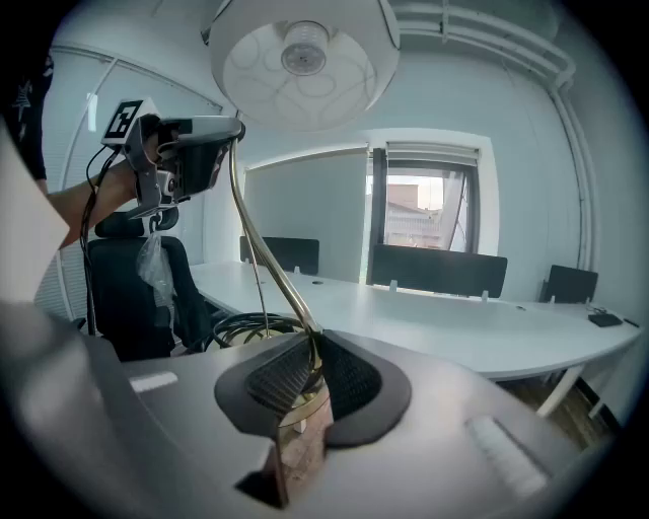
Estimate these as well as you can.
Input: Pick the farther one: the surface at (335, 180) or the surface at (413, 293).
Output: It would be the surface at (335, 180).
Input: Which is at less depth: the surface at (418, 162) or the surface at (240, 165)?
Output: Looks like the surface at (418, 162).
Input: What's nearer the camera in this picture, the surface at (215, 240) or the surface at (322, 216)?
Output: The surface at (322, 216) is nearer the lens.
Input: Give the depth of the surface at (310, 188) relative to the camera. [millimetres]
Output: Around 1032 mm.
